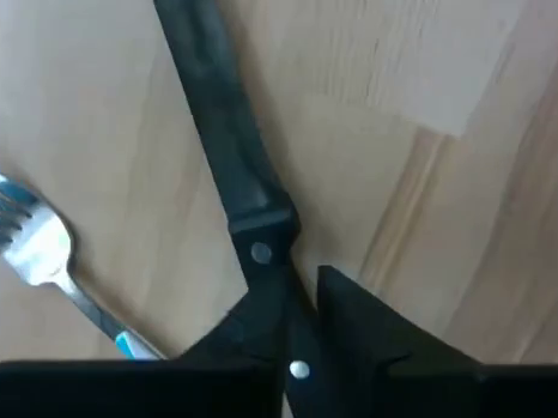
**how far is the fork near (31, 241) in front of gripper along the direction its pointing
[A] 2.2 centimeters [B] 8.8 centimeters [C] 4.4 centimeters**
[A] 2.2 centimeters

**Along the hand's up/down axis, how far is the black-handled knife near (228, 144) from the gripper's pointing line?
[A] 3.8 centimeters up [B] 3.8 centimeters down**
[A] 3.8 centimeters up

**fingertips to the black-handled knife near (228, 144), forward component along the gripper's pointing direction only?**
0.9 centimeters

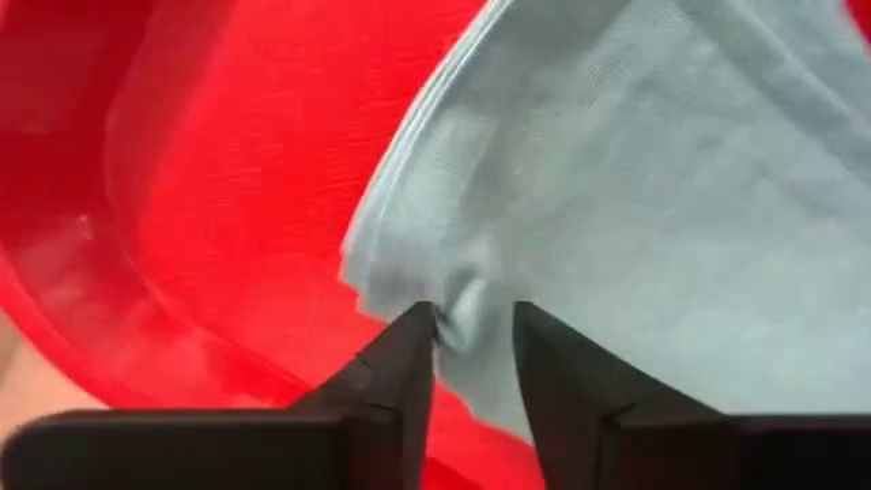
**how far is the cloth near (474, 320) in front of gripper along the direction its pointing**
0.5 centimeters

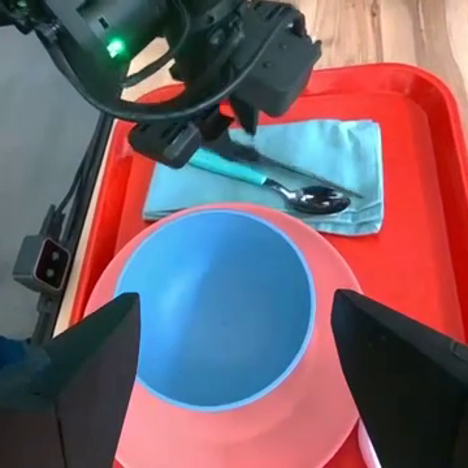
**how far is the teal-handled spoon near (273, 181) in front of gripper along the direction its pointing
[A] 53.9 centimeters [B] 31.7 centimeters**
[B] 31.7 centimeters

